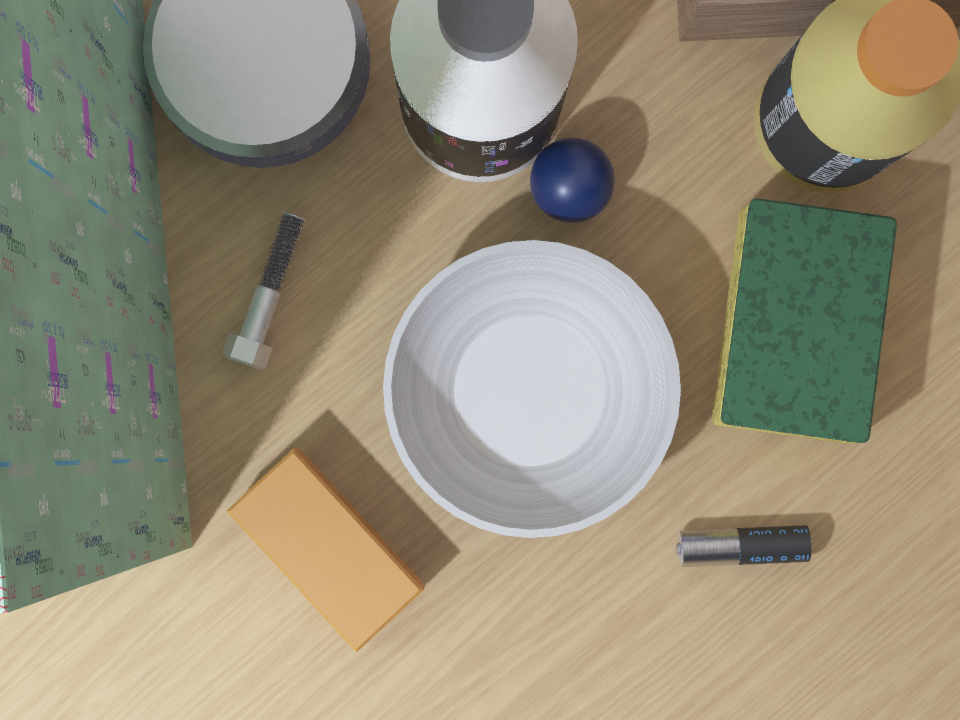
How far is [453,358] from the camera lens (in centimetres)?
73.4

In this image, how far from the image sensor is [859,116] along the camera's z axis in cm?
63.3

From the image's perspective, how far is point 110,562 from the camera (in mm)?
565

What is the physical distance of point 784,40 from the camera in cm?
74.8

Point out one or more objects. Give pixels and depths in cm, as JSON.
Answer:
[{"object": "ball", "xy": [572, 180], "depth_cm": 71.1}, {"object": "battery", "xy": [744, 546], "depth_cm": 72.3}]

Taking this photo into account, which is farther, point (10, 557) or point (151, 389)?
point (151, 389)

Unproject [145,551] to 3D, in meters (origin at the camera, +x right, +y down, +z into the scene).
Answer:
(-0.112, 0.064, 0.628)

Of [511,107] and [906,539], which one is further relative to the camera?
[906,539]

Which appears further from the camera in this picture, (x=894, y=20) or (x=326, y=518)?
(x=326, y=518)

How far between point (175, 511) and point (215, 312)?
0.280 ft

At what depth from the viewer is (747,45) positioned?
74.7cm

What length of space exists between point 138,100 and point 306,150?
66 mm

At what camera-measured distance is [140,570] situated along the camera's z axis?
73.5cm

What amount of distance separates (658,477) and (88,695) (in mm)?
238

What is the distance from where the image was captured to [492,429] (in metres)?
0.735

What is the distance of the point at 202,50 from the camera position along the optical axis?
710mm

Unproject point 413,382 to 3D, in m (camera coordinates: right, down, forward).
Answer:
(-0.025, 0.009, 0.721)

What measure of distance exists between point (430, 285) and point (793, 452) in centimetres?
16.0
